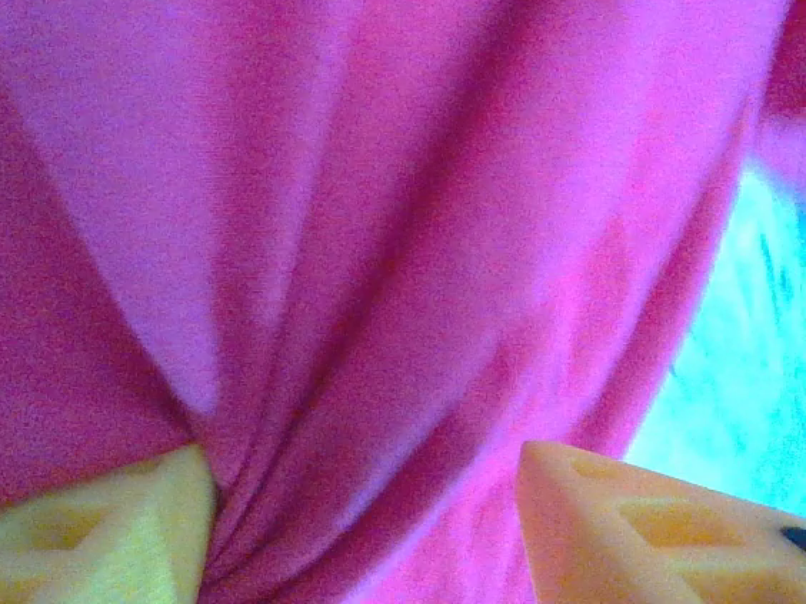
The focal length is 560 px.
<question>How far away from the fingertips is the red t-shirt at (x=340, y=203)?</question>
<answer>1.8in.</answer>
